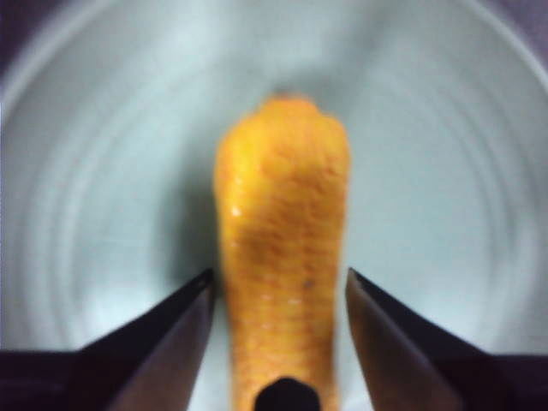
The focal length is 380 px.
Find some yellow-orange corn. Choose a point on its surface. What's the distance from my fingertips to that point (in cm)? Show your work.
Where the fingertips would meet: at (280, 278), depth ≈ 13.4 cm
Yellow-orange corn: at (283, 257), depth ≈ 10.4 cm
Forward = object depth - fingertip depth = 10.4 - 13.4 = -3.0 cm
Right of the fingertips ≈ 0.1 cm
Down from the fingertips ≈ -1.2 cm
Distance = sqrt(forward^2 + right^2 + down^2) = sqrt((-3.0)^2 + 0.1^2 + (-1.2)^2) = 3.2 cm
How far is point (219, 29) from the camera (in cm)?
11.6
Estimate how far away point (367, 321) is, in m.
0.108
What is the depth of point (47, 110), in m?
0.106
